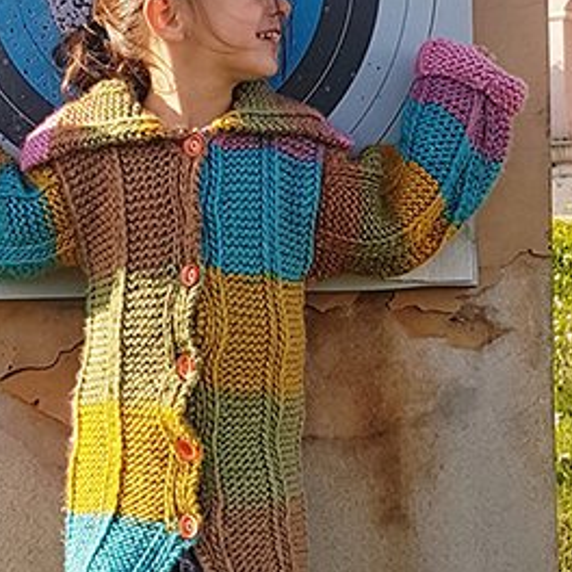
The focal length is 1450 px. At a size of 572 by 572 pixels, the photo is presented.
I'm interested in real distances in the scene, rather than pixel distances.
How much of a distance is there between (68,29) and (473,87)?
1.85ft

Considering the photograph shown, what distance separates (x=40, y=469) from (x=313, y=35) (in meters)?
0.72

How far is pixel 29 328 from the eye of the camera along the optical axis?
2033 mm

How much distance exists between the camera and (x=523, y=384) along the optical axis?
2103 mm

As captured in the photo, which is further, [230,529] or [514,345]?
[514,345]

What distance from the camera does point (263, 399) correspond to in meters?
1.82

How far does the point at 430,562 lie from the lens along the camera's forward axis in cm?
209

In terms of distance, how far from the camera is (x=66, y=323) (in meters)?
2.03

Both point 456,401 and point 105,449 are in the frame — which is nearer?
point 105,449

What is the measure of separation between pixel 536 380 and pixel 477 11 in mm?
534

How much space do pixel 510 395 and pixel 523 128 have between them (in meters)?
0.38

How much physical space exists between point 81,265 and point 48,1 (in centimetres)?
40

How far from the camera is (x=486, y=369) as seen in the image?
210 centimetres

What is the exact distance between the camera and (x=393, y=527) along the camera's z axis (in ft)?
6.86

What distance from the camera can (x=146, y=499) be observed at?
173 cm

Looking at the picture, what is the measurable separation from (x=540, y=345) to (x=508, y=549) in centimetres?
30

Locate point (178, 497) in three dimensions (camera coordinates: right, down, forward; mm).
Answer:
(-128, 253, 1725)

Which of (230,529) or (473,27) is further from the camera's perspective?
(473,27)

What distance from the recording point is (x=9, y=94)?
2.01m

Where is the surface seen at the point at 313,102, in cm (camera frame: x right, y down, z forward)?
(4, -26, 205)

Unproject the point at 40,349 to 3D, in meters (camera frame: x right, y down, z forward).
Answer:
(-0.35, 0.09, 2.03)
